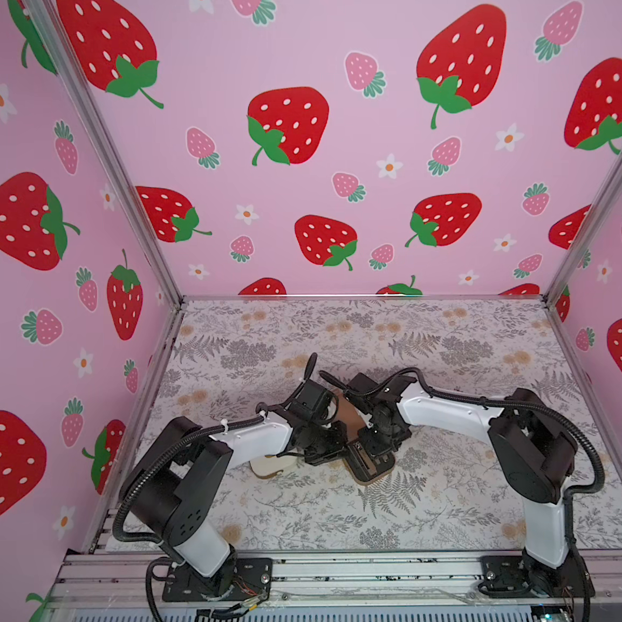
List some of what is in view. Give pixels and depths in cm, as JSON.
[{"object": "cream nail clipper case", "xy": [266, 466], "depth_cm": 87.4}, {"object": "aluminium base rail", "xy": [87, 583], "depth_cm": 76.1}]
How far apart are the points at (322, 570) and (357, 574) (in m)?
0.07
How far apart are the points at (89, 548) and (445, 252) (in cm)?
112.6
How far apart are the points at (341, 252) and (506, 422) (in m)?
0.73
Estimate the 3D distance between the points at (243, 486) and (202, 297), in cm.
63.2
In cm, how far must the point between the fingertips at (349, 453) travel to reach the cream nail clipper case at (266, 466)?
18.7
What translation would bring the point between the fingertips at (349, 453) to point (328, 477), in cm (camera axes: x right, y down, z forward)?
-4.7, 4.8, -1.7
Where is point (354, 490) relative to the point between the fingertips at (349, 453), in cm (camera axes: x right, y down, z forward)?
1.1, 6.8, -3.7
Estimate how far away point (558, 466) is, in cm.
51.5
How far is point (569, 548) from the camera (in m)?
0.64
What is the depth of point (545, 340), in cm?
113.5
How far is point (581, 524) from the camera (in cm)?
81.8
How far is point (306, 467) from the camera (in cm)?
89.4
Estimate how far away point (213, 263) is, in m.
1.16
